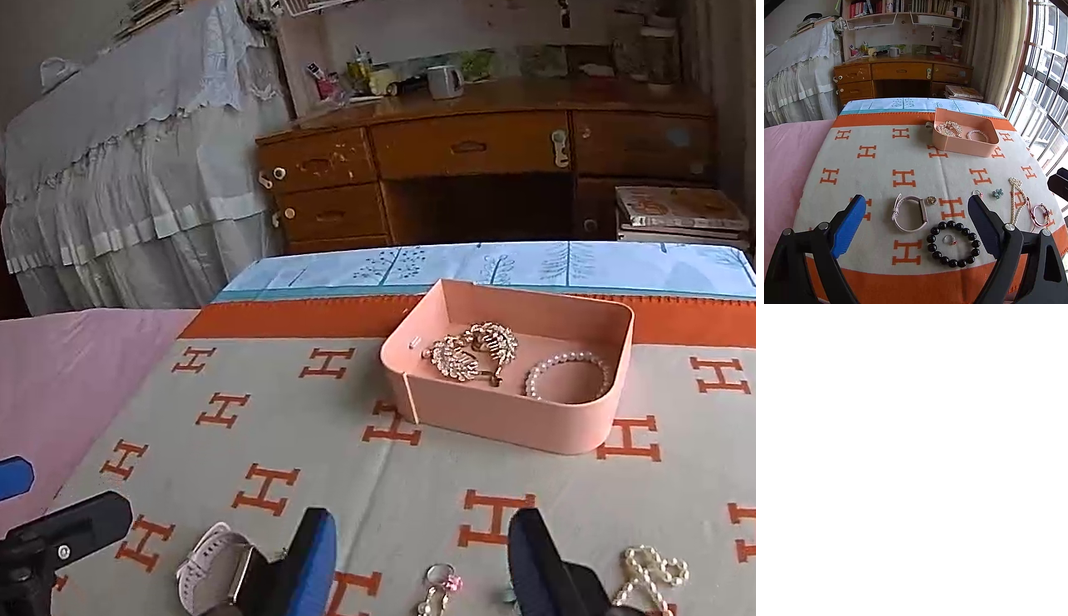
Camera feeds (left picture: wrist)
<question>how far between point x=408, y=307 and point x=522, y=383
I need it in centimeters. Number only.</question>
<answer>17.1</answer>
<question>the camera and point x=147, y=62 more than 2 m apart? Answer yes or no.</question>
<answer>No</answer>
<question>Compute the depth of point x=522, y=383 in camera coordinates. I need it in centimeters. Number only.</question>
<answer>38.4</answer>
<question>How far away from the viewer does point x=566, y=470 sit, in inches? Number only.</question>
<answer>12.0</answer>
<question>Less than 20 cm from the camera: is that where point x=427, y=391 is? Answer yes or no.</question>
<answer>No</answer>
